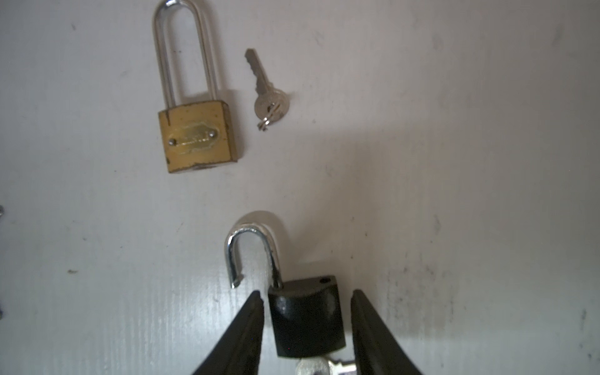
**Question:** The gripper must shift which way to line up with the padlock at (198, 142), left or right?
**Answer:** left

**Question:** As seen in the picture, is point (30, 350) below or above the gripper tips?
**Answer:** below

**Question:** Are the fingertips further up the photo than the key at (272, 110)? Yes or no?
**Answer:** no

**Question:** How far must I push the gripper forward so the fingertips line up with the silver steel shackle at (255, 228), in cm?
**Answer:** 1.9 centimeters

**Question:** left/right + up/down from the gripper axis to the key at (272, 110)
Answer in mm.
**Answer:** left 14 millimeters, then up 73 millimeters

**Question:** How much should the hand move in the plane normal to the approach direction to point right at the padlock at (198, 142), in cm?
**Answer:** left 4.7 centimeters, then up 6.0 centimeters

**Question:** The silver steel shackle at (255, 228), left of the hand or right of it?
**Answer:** left

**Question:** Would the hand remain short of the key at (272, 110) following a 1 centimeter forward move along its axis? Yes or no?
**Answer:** yes

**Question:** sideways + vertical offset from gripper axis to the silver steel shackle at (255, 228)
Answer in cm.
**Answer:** left 2.4 centimeters, then up 2.4 centimeters

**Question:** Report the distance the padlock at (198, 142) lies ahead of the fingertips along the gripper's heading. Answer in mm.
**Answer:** 29 millimeters

